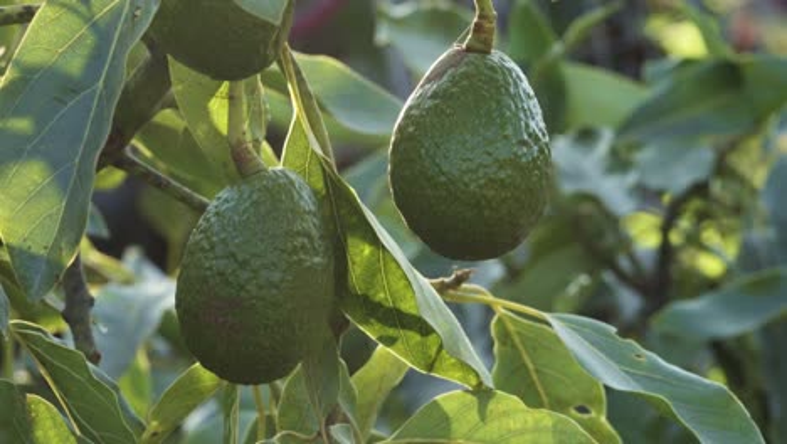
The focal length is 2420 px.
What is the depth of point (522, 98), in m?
1.129
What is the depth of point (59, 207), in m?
1.048
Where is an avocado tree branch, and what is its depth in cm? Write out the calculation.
Location: (79, 310)
Opposite edges: (71, 263), (89, 360)
Apparent size = sqrt((89 - 71)^2 + (360 - 263)^2) = 99 px
Physical size ≈ 5.2 cm
Distance = focal length * physical size / apparent size = 2420 * 5.2 / 99 = 127.1 cm
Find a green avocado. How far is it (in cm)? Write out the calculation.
Location: (471, 157)
Opposite edges: (468, 259), (475, 52)
Apparent size = sqrt((475 - 468)^2 + (259 - 52)^2) = 207 px
Physical size ≈ 9.4 cm
Distance = focal length * physical size / apparent size = 2420 * 9.4 / 207 = 109.9 cm
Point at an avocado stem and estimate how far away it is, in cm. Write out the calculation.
Location: (239, 133)
Opposite edges: (231, 83), (248, 175)
Apparent size = sqrt((248 - 231)^2 + (175 - 83)^2) = 94 px
Physical size ≈ 4.4 cm
Distance = focal length * physical size / apparent size = 2420 * 4.4 / 94 = 113.3 cm
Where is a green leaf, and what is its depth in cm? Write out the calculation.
Location: (380, 266)
Opposite edges: (283, 61), (464, 384)
Apparent size = sqrt((464 - 283)^2 + (384 - 61)^2) = 370 px
Physical size ≈ 17.1 cm
Distance = focal length * physical size / apparent size = 2420 * 17.1 / 370 = 111.8 cm
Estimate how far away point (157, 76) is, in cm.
116.3
